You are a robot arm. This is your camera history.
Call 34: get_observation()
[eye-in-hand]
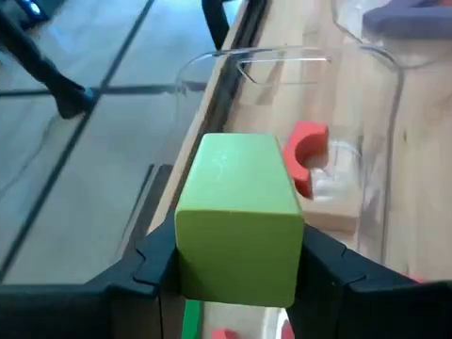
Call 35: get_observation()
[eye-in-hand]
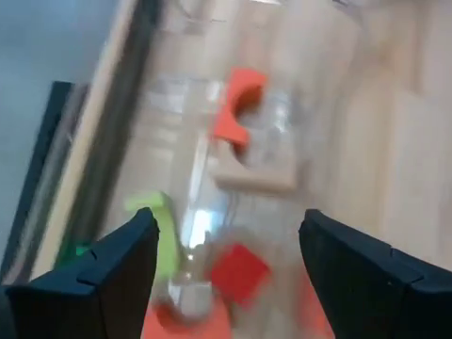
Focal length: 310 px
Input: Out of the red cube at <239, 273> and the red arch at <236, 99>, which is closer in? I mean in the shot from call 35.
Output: the red cube
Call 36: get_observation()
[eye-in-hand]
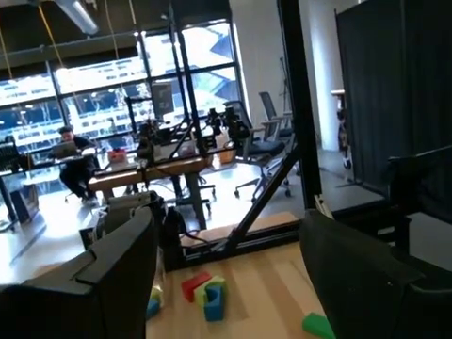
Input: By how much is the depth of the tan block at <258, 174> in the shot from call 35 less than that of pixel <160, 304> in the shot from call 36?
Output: 36.0cm
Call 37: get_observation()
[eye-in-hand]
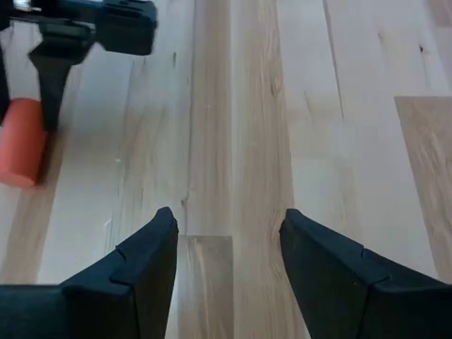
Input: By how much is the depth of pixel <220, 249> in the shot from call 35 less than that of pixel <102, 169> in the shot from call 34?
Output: 131.6cm
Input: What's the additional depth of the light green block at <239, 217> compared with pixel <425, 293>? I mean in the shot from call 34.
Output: 2.8cm
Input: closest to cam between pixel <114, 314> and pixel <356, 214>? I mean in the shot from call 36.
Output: pixel <114, 314>
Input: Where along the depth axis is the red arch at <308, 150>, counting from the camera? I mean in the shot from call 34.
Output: 29.3cm
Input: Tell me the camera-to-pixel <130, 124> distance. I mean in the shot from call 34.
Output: 167.2cm
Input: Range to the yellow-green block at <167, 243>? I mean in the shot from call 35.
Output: 23.0cm
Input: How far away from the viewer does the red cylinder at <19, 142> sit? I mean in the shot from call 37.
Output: 20.3cm
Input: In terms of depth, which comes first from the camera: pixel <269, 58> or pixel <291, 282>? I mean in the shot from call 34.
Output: pixel <291, 282>
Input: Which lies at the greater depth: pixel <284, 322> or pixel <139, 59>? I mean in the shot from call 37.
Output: pixel <139, 59>
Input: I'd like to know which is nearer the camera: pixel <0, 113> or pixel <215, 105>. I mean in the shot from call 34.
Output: pixel <215, 105>
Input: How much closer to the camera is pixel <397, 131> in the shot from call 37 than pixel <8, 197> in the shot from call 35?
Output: 86.1cm
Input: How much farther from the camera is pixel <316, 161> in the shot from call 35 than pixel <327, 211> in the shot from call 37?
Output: 4.3cm
